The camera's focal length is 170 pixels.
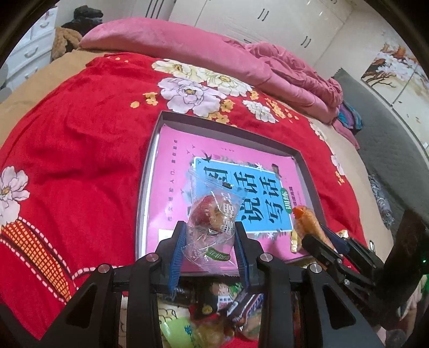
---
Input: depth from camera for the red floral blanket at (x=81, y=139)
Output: 17.8 centimetres
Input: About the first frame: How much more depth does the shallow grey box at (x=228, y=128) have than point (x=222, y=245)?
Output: 17.7 centimetres
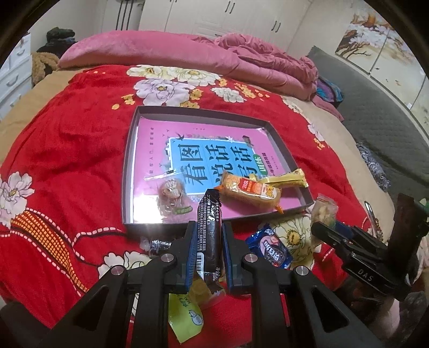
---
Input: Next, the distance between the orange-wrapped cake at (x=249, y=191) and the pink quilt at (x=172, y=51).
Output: 60.3 centimetres
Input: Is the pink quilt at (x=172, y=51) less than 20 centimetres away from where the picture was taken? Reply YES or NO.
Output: NO
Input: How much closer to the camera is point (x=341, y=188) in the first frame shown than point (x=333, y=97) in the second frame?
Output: 68.0 centimetres
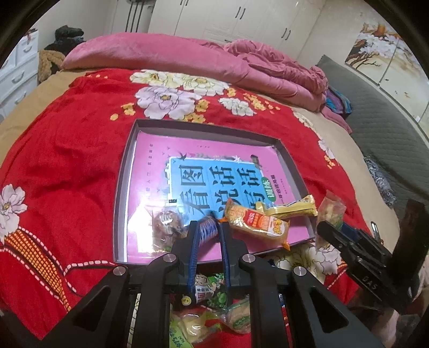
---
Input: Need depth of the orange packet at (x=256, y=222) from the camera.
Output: 19.8 centimetres
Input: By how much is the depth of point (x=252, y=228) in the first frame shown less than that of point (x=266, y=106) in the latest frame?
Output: 27.3 centimetres
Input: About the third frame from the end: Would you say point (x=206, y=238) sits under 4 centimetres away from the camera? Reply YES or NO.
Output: NO
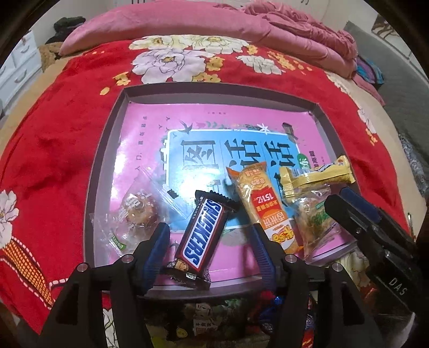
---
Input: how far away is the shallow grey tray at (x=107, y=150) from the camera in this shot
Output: 14.6 centimetres
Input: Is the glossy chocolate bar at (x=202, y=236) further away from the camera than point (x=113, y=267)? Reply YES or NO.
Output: YES
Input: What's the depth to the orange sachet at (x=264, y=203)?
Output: 13.4 centimetres
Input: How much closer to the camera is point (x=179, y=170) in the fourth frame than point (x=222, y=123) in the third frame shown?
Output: 19.7 centimetres
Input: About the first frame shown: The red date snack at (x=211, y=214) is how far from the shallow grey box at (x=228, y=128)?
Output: 21.3 centimetres
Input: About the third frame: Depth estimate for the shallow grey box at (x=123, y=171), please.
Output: 19.6 centimetres
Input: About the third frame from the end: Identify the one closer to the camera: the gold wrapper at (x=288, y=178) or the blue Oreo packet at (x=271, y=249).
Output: the blue Oreo packet
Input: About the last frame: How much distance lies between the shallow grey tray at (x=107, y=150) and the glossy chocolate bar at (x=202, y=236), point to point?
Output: 12.8 centimetres
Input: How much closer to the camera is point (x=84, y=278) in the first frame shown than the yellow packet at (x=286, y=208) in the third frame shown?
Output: 12.9 centimetres
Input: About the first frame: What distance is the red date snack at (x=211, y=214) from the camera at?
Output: 10.7 centimetres
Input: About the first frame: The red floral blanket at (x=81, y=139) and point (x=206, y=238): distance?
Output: 22.3 centimetres
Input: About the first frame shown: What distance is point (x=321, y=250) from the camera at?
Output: 13.1 centimetres
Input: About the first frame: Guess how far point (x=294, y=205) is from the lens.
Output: 27.8 centimetres
